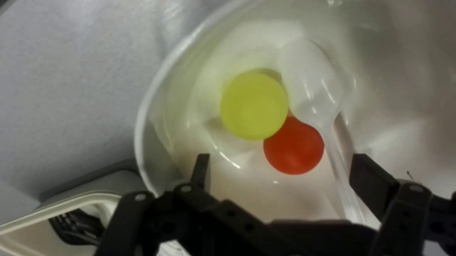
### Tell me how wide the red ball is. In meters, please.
0.037 m, roughly.

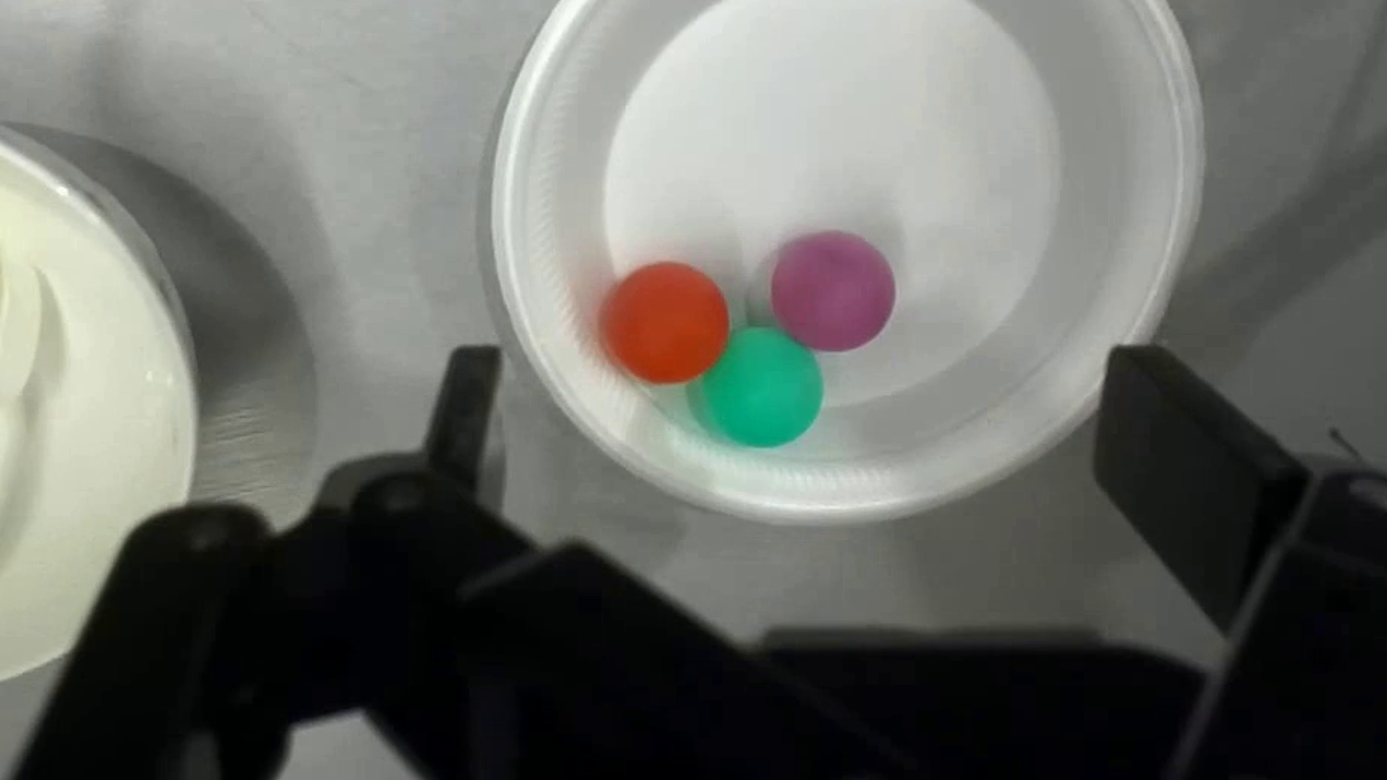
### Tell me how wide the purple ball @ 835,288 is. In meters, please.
0.038 m, roughly.

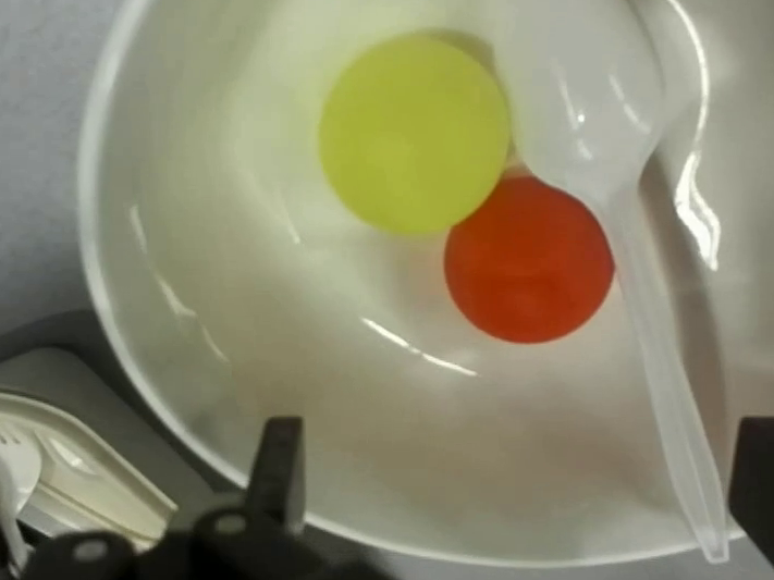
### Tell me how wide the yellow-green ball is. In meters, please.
0.041 m, roughly.

